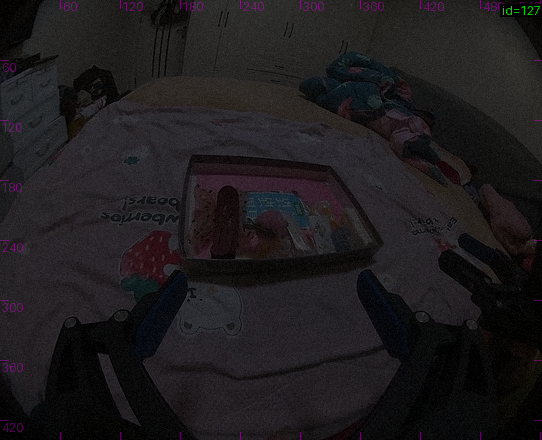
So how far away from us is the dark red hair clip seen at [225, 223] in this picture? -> Approx. 27.0 centimeters
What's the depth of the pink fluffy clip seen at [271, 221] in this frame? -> Approx. 25.1 centimeters
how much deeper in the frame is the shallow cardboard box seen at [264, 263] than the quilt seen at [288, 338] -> Approx. 3.7 centimeters
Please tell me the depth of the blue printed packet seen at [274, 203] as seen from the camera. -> Approx. 36.2 centimeters
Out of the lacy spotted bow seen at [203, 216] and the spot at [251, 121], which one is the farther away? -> The spot at [251, 121]
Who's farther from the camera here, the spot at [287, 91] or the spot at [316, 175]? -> The spot at [287, 91]
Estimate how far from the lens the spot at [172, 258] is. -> Approx. 24.4 centimeters
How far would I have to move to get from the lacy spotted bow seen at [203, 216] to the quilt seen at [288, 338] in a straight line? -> Approx. 18.7 centimeters
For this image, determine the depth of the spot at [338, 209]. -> Approx. 40.4 centimeters
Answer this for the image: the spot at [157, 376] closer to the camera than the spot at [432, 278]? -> Yep
